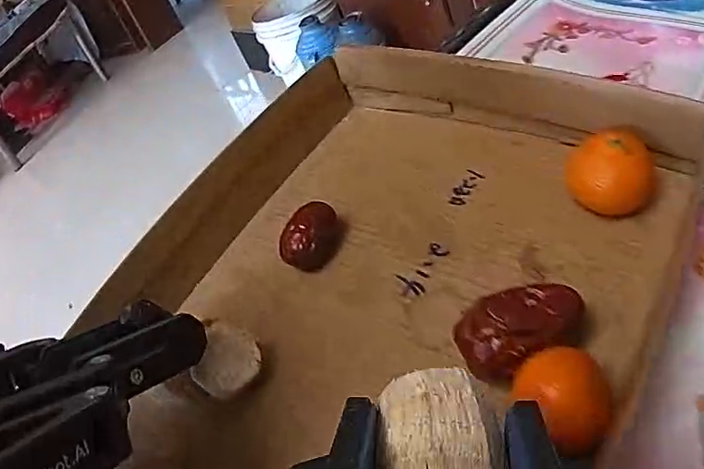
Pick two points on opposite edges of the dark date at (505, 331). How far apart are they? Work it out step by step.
True size ≈ 4.2 cm
Opposite edges: (463, 358), (573, 289)
Size in pixels = √((573 − 463)² + (358 − 289)²) = 130 px
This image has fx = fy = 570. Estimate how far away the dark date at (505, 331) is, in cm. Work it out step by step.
Depth = focal length × true size ÷ size in pixels = 570 × 4.2 ÷ 130 = 18.4 cm
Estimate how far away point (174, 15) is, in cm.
316.7
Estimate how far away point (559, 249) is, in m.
0.22
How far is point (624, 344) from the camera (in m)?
0.19
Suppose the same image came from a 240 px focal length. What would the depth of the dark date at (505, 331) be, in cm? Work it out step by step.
Depth = focal length × true size ÷ size in pixels = 240 × 4.2 ÷ 130 = 7.8 cm
